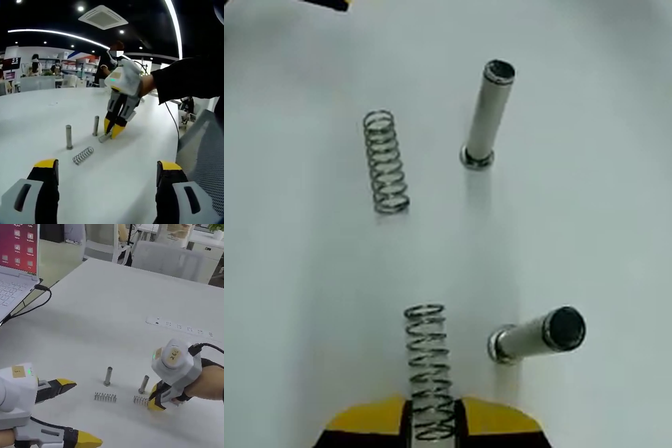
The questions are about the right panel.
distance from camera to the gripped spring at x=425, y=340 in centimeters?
12.9
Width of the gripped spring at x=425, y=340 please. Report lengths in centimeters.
1.5
